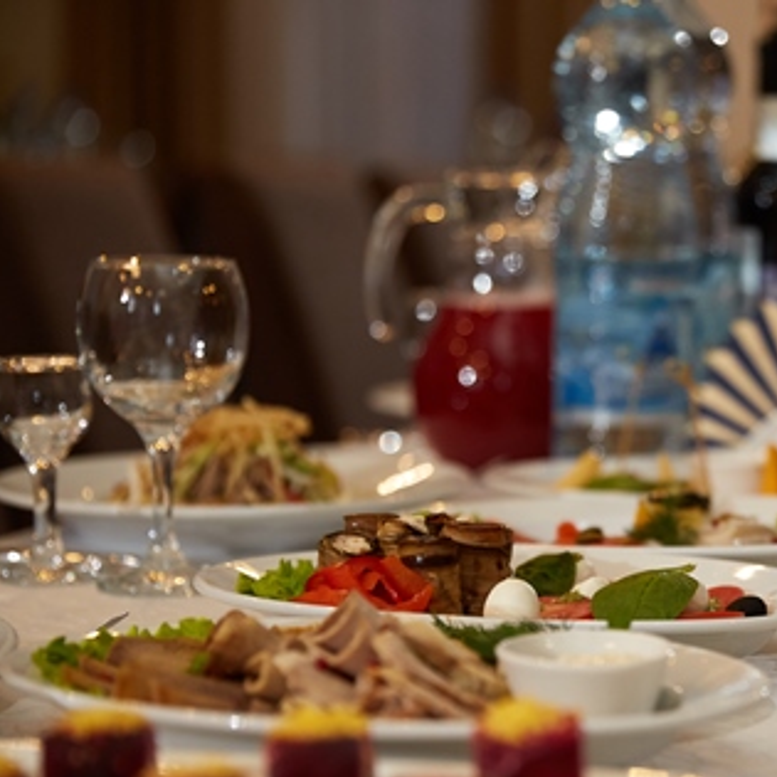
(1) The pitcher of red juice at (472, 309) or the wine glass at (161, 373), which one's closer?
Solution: Pretty sure it's the wine glass.
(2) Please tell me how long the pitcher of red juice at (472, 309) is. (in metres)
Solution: I make the pitcher of red juice at (472, 309) about 0.2 meters.
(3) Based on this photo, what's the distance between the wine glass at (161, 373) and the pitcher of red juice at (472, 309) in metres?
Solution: Best guess: 0.5 meters.
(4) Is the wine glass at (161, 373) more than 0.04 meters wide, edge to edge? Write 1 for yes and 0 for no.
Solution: 1
